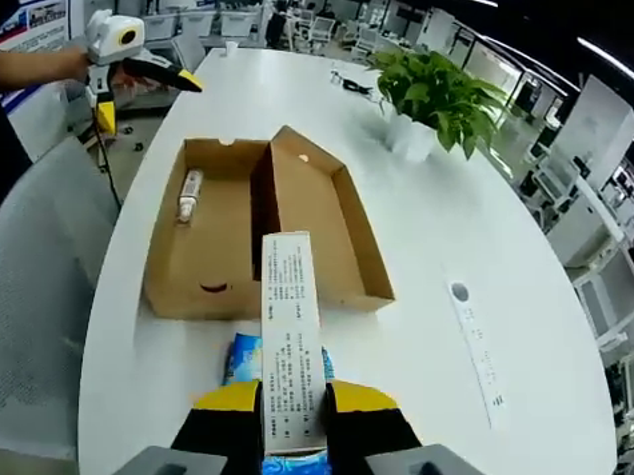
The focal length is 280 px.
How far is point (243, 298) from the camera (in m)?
0.30
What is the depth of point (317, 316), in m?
0.13
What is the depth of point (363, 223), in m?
0.45
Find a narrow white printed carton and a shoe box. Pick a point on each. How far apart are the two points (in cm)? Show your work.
Narrow white printed carton: at (291, 338), depth ≈ 12.5 cm
Shoe box: at (255, 231), depth ≈ 44.7 cm
Difference across the image ≈ 10.3 cm
Depth difference = 44.7 − 12.5 = 32.2 cm
Total distance = √(difference across the image² + depth difference²) = √(10.3² + 32.2²) = 33.8 cm
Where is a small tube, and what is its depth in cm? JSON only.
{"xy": [188, 192], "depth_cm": 43.2}
